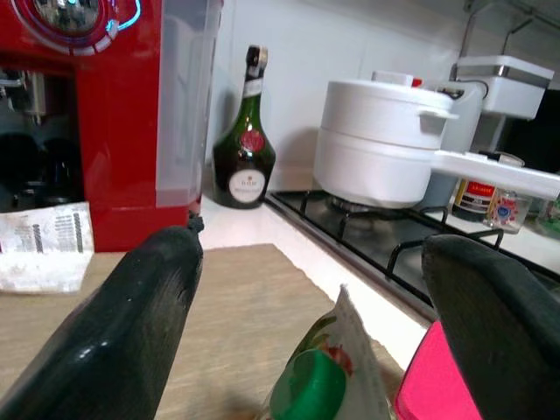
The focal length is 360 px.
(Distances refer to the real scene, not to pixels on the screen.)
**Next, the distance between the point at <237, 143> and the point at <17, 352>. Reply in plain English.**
Roughly 35.7 centimeters.

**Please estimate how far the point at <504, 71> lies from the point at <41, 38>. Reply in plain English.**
Close to 84.0 centimeters.

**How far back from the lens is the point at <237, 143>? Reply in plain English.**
It's about 51.3 centimeters away.

